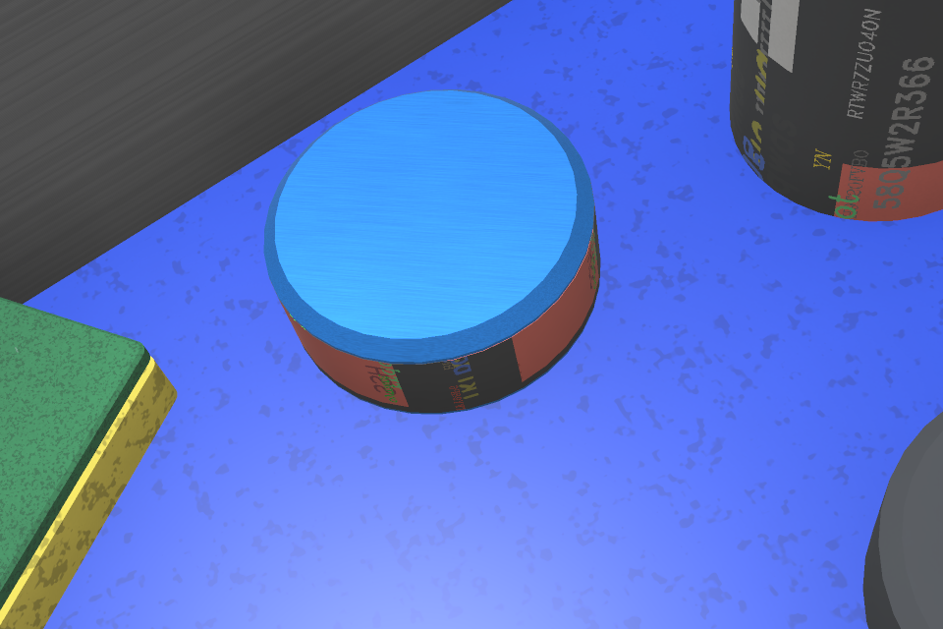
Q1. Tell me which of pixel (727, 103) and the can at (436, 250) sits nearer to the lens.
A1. the can at (436, 250)

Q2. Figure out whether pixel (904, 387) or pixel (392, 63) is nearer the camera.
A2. pixel (904, 387)

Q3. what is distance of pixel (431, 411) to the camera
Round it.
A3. 31 cm

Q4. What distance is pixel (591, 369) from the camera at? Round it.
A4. 32 cm

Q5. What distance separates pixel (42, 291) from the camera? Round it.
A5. 36 cm

